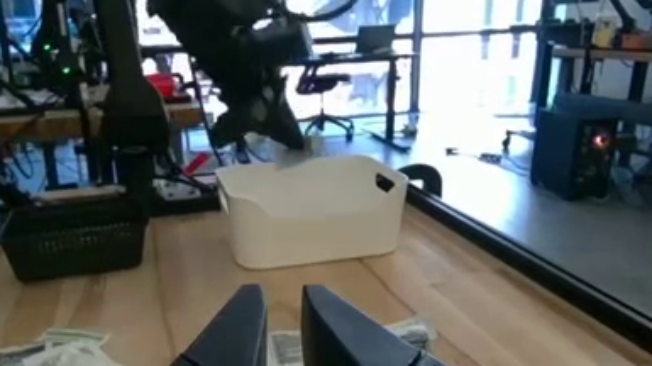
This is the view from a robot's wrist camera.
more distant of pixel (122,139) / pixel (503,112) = pixel (503,112)
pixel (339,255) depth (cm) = 59.1
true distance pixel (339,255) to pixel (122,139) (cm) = 31.1
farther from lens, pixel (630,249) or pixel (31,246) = pixel (630,249)
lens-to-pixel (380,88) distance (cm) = 413.7
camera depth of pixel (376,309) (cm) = 49.0
